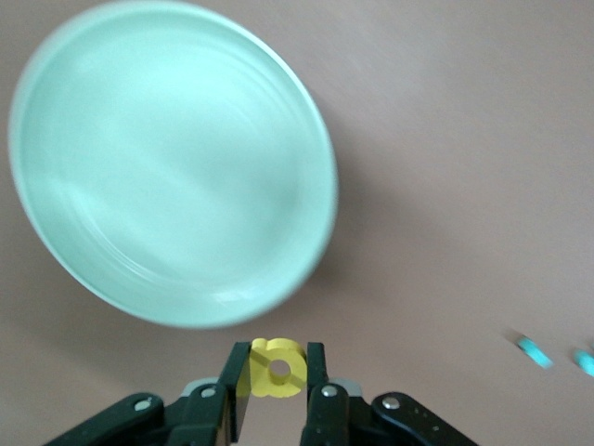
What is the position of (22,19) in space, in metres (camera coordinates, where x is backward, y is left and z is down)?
(-0.217, 0.168, -0.126)

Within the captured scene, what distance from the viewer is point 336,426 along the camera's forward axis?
0.305 feet

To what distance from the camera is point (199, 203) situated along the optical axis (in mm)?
244

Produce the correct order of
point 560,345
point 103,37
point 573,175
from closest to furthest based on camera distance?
point 103,37 < point 573,175 < point 560,345

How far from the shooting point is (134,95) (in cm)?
22.2

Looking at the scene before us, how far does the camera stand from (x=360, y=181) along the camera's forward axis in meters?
0.24

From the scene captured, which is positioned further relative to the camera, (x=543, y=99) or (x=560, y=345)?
(x=560, y=345)

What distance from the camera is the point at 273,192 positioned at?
0.779 ft

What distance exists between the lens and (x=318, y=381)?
4.97 inches

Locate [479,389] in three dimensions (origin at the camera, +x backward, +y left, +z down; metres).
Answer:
(-0.285, -0.144, 0.130)

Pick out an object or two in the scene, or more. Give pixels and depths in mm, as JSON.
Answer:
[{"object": "green plate", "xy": [111, 111], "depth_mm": 226}]

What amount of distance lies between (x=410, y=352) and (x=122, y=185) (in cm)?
24.3

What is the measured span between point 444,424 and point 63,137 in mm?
254

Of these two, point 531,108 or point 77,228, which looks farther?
point 77,228

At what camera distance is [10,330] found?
0.29 m

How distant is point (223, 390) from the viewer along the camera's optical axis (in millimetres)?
118

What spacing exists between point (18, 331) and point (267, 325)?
20.8 cm

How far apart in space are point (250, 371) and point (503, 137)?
0.660 ft
